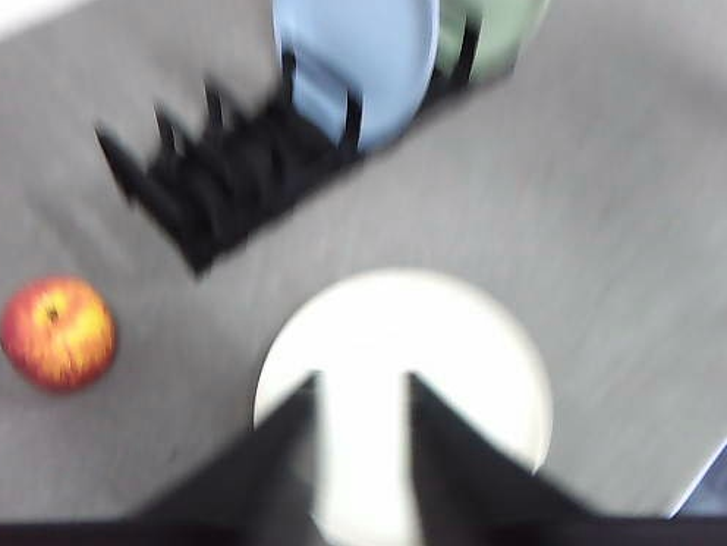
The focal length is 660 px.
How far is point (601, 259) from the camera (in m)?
0.562
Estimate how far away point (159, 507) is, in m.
0.082
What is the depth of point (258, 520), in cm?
7.9
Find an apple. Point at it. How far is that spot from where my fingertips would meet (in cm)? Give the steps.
Where the fingertips would meet: pixel (362, 390), depth ≈ 13.3 cm
Apple: pixel (56, 322), depth ≈ 44.9 cm
Ahead = object depth - fingertip depth = 44.9 - 13.3 = 31.6 cm
Right of the fingertips ≈ -20.6 cm
Down from the fingertips ≈ 1.7 cm
Total distance = √(ahead² + right² + down²) = √(31.6² + (-20.6)² + 1.7²) = 37.8 cm
